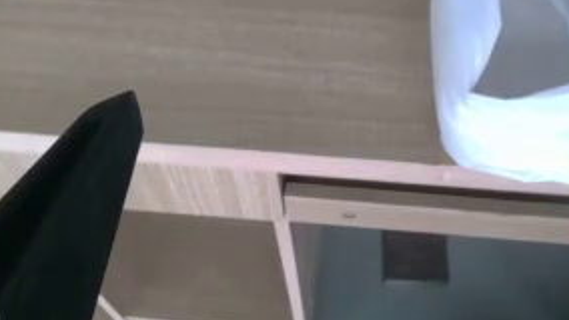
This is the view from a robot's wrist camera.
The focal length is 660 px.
What's the distance to point (497, 231) from the camera position? No need to be exact. Spell it out.
Twenty-two inches.
Camera distance of point (427, 73)? No need to be exact. Spell it out.
Nineteen inches.
If I'm looking through this camera, how far away is point (377, 255)? No need to be exact. Spell it out.
Forty-five inches.
Estimate how far from the lens point (231, 59) is. No need to be exact. Spell it out.
Nineteen inches.
Give me the range from the camera to point (481, 203). No need to be exact. Spell it out.
Twenty-one inches.
What's the distance between point (231, 59) and point (481, 203)? No need to be exact. Spell it out.
Nine inches.
Is the camera more than 20 inches away from point (271, 227)? (yes/no)
Yes.
What's the 3D distance point (377, 255) to point (497, 231)? No need to be exact. Spell it out.
Twenty-four inches.
